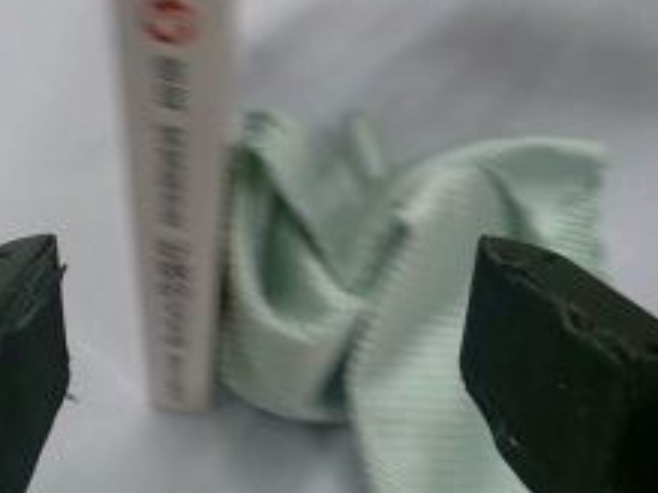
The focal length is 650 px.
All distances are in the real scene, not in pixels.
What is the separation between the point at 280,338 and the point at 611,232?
0.503 ft

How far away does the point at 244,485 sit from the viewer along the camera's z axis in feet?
0.54

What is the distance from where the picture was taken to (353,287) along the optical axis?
16.7cm

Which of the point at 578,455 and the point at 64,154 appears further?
the point at 64,154

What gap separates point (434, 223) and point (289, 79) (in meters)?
0.13

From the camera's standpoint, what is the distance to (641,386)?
0.08m

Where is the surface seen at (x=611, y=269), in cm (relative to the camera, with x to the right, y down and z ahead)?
(9.6, 0.8, 24.3)

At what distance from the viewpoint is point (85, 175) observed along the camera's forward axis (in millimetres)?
216

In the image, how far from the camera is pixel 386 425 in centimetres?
17.4

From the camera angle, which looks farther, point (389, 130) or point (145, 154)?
point (389, 130)

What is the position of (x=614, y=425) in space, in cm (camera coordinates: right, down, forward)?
(3.2, 2.1, 7.9)

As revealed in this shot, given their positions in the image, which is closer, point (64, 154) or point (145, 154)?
point (145, 154)

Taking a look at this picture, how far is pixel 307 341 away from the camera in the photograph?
0.500ft

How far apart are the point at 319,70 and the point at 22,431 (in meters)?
0.23

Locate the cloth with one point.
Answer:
(431, 275)

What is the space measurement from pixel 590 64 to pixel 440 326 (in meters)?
0.19

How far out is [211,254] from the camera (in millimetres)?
123

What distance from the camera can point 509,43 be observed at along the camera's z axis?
12.59 inches
